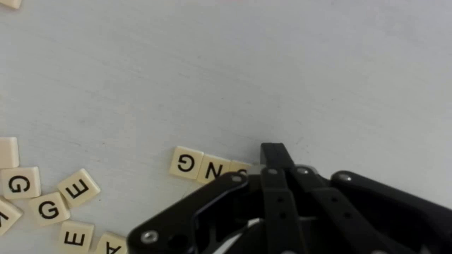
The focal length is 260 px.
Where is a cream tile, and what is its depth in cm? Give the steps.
Position in the image: (79, 189)
Endpoints: (65, 197), (92, 178)
Apparent span = √((92 - 65)² + (197 - 178)²) = 33 px
Real span ≈ 2.0 cm
Distance from the camera = focal length × real span / apparent span = 260 × 2.0 / 33 = 15.8 cm
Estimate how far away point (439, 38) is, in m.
0.186
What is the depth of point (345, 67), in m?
0.179
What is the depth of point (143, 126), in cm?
16.6
